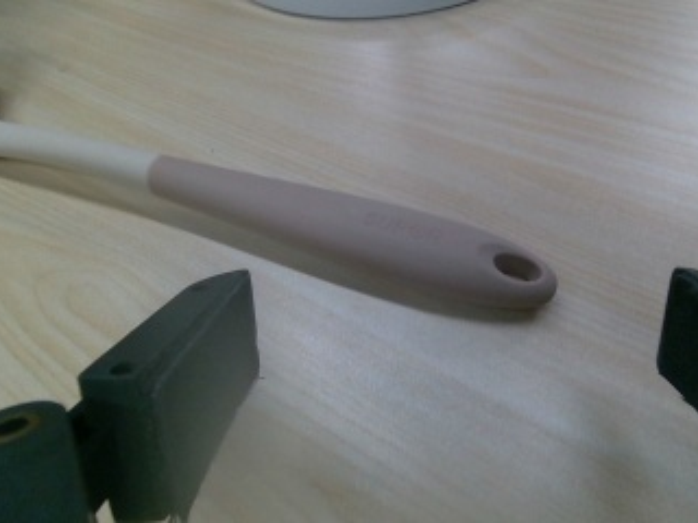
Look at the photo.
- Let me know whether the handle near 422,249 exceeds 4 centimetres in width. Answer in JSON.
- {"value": false}
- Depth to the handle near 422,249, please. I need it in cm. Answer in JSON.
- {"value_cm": 13.1}
